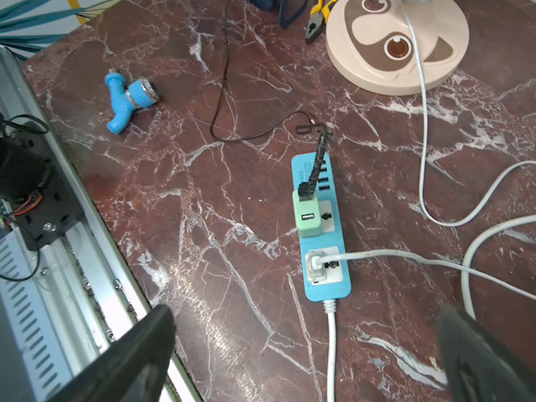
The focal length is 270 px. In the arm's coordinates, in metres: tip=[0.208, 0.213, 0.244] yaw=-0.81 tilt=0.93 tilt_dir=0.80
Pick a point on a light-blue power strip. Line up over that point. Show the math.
Light-blue power strip: at (320, 292)
Going straight down, the gripper lands at: (317, 311)
Gap right in the image ≈ 0.004 m
Gap up in the image ≈ 0.017 m
Image right, in the arm's axes = (cos(yaw), sin(yaw)) = (cos(-0.81), sin(-0.81)) = (0.689, -0.724)
Image up, in the arm's axes = (-sin(yaw), cos(yaw)) = (0.724, 0.689)
Move = gap right * image right + gap up * image up = 0.004 * (0.689, -0.724) + 0.017 * (0.724, 0.689) = (0.015, 0.009) m
New position = tip + move = (0.208, 0.213) + (0.015, 0.009) = (0.223, 0.222) m
Length of the move = sqrt(0.015^2 + 0.009^2) = 0.017 m
Lined up already (within 0.02 m)? 0.017 < 0.02, so yes
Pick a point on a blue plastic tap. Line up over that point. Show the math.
Blue plastic tap: at (131, 99)
Going straight down, the gripper lands at: (317, 311)
Gap right in the image ≈ -0.275 m
Gap up in the image ≈ 0.263 m
Image right, in the arm's axes = (cos(yaw), sin(yaw)) = (cos(-0.81), sin(-0.81)) = (0.689, -0.724)
Image up, in the arm's axes = (-sin(yaw), cos(yaw)) = (0.724, 0.689)
Move = gap right * image right + gap up * image up = -0.275 * (0.689, -0.724) + 0.263 * (0.724, 0.689) = (0.001, 0.380) m
New position = tip + move = (0.208, 0.213) + (0.001, 0.380) = (0.209, 0.593) m
Length of the move = sqrt(0.001^2 + 0.380^2) = 0.380 m
Lined up already (within 0.02 m)? 0.380 >= 0.02, so no
